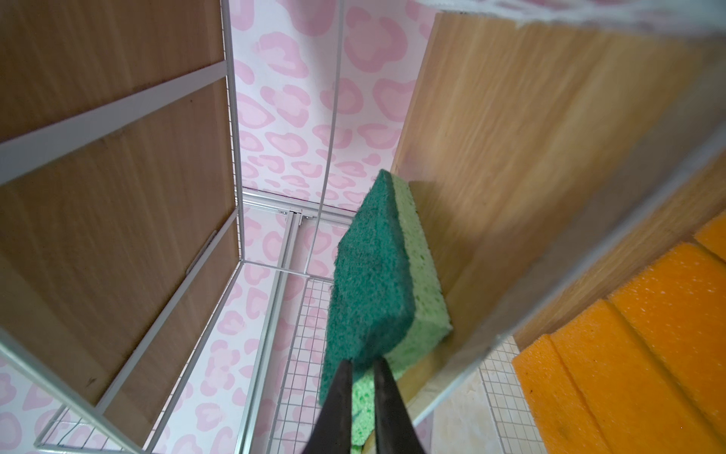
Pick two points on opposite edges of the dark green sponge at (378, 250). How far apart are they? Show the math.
True size ≈ 9.9 cm
Edge pixels: (365, 372), (388, 172)
Size in the image = √((388 − 365)² + (372 − 172)²) = 201 px
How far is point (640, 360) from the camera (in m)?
0.21
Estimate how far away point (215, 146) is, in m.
0.21
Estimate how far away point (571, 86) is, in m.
0.06
